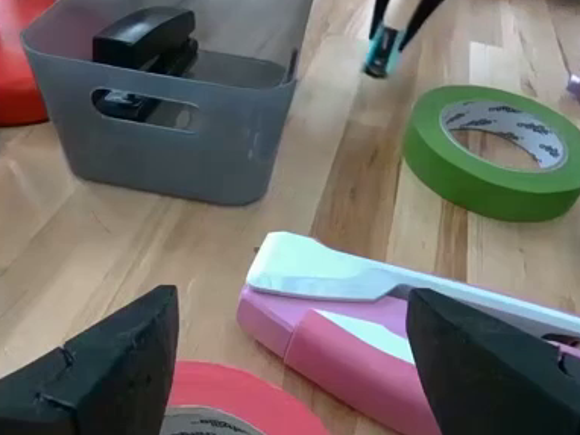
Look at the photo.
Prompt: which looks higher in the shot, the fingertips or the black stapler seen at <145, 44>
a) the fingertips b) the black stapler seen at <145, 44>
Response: b

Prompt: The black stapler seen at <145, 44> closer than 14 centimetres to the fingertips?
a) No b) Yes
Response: a

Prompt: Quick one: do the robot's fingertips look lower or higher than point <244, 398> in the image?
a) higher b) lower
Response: a

